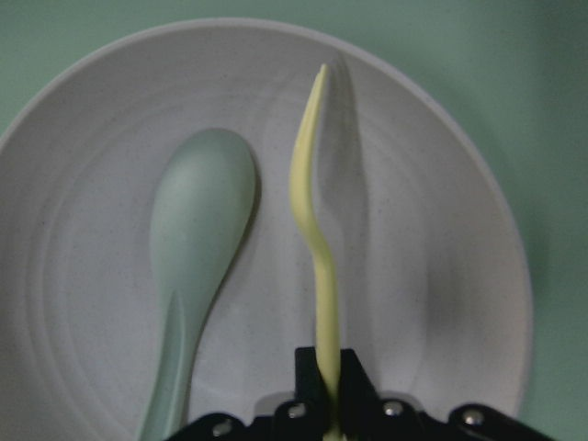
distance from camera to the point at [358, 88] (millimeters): 141
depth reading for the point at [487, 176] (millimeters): 137
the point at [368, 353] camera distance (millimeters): 161
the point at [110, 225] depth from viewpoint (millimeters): 163
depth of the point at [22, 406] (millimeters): 158
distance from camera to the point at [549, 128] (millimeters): 149
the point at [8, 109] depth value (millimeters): 169
